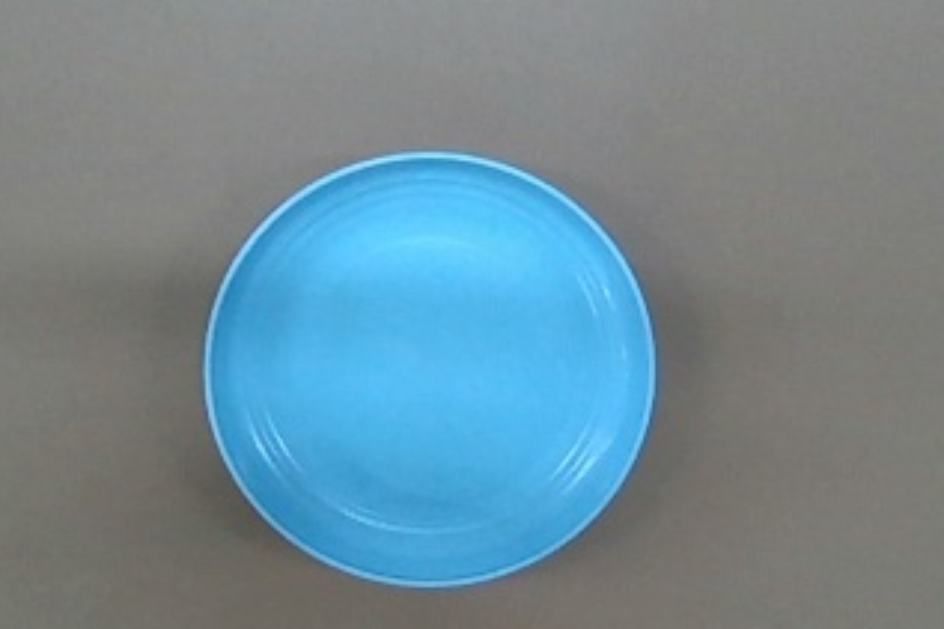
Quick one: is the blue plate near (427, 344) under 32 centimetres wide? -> yes
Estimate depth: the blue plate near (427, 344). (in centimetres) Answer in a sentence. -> The camera is separated from the blue plate near (427, 344) by 52.1 centimetres.
